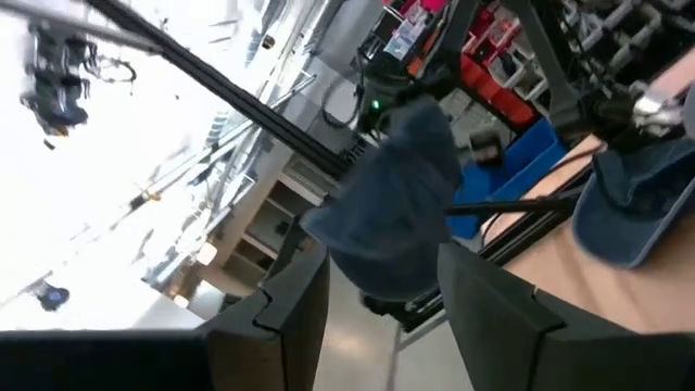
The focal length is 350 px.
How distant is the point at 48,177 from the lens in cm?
284.1

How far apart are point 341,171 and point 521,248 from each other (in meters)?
0.41

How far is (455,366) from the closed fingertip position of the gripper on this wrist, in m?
2.22

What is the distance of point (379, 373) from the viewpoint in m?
2.73

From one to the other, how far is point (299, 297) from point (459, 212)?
0.69 metres

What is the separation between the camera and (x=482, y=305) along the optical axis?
3.03 inches

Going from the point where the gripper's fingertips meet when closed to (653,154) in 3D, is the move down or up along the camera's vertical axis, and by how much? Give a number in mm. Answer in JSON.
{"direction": "up", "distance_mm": 87}

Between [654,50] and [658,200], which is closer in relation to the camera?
[658,200]

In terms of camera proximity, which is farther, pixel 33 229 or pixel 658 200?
pixel 33 229

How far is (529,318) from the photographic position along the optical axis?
0.06 metres

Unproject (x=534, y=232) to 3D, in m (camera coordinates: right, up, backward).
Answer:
(0.373, -0.070, -0.700)

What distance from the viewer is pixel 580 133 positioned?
59.2 cm

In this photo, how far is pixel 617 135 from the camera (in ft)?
1.90

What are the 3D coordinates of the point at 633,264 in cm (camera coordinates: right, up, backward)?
(38.8, -9.1, -47.3)

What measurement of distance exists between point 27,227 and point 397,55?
3440mm

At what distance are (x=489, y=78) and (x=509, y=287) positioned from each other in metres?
2.67

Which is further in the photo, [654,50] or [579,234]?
[654,50]

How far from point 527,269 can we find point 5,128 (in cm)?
313.0

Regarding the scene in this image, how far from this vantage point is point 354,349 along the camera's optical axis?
3.44 m

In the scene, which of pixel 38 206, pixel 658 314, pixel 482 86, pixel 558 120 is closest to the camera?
pixel 658 314

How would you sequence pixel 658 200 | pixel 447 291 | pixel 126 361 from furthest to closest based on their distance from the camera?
pixel 658 200 → pixel 447 291 → pixel 126 361

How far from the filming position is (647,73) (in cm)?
187.7

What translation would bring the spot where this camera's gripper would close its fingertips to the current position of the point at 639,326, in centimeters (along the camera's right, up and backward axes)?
(35.5, -14.3, -32.7)

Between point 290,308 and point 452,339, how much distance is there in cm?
240.2

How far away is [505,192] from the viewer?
7.548ft

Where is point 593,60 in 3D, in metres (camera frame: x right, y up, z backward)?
(1.362, 0.769, -1.933)

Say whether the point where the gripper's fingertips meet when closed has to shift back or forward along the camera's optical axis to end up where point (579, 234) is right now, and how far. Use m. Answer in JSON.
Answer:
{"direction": "forward", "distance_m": 0.442}
